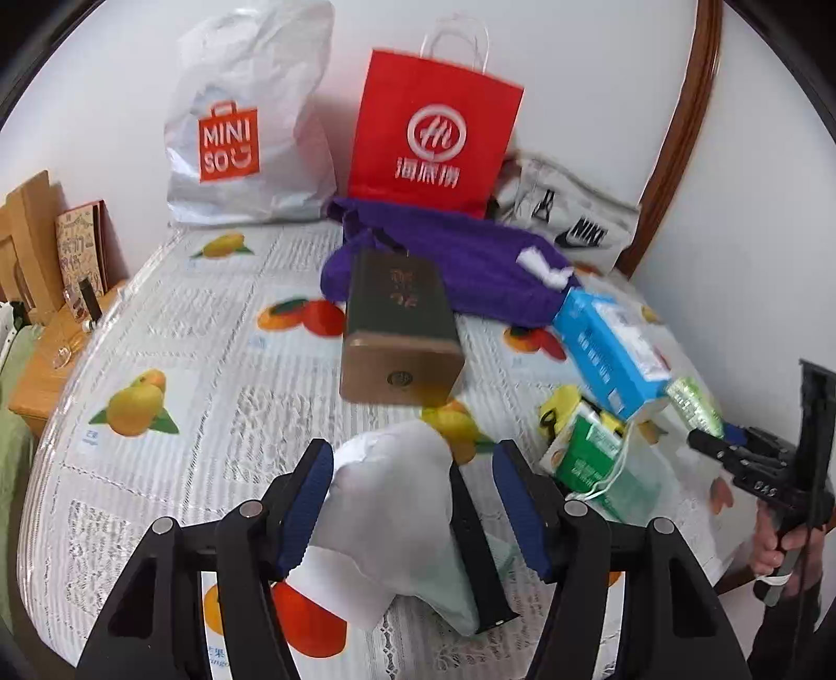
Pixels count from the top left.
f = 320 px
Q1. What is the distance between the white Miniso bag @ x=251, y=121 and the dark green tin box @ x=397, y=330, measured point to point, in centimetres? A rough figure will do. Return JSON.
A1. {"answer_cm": 31}

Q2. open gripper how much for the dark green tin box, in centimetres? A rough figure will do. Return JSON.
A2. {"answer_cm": 8}

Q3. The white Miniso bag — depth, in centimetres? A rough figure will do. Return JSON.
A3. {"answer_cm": 25}

